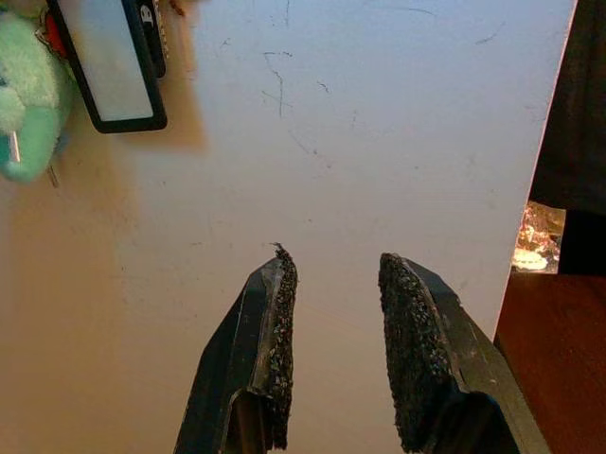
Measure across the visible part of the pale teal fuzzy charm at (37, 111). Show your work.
Physical size ≈ 7.8 cm
Opposite edges: (37, 39), (37, 176)
Size in pixels = 176 − 39 = 137 px
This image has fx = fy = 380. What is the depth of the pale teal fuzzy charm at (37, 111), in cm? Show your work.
Depth = focal length × physical size ÷ size in pixels = 380 × 7.8 ÷ 137 = 21.6 cm
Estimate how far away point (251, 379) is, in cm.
6.7
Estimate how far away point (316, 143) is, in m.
0.229
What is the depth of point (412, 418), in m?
0.077
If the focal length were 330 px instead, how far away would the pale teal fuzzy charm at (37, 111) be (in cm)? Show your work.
Depth = focal length × physical size ÷ size in pixels = 330 × 7.8 ÷ 137 = 18.8 cm
